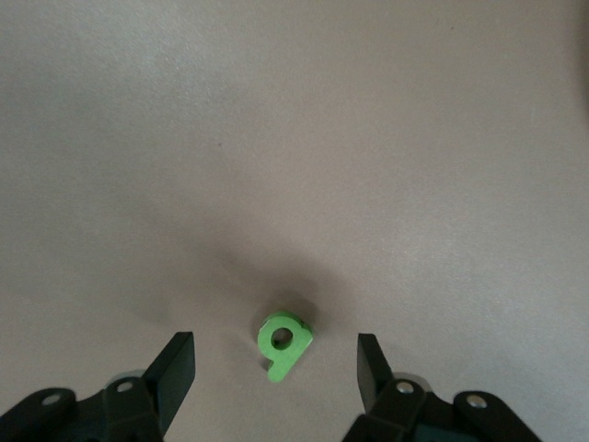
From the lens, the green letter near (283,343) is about 17.9 cm away.
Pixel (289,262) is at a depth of 17.8 cm.
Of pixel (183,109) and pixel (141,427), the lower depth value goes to pixel (141,427).
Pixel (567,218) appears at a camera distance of 17.7 cm.
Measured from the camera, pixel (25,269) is 17.7 cm away.
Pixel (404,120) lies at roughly 17.2 cm from the camera.
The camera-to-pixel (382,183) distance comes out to 17.5 cm.
